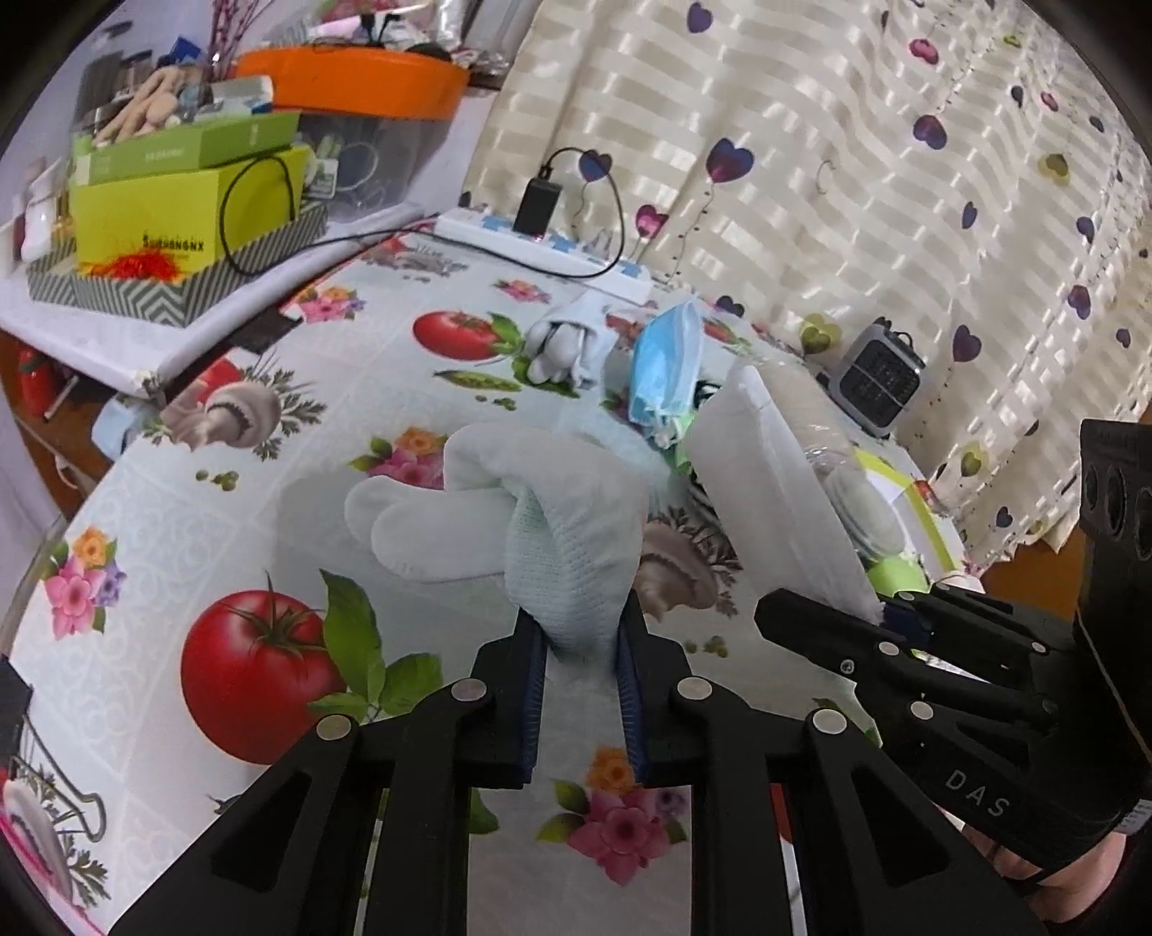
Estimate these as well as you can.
Seen from the camera, the power strip lies at a depth of 15.8 in.
The true width of the blue face mask is 1.5 in.
The camera sees the blue face mask at a depth of 9.5 in.
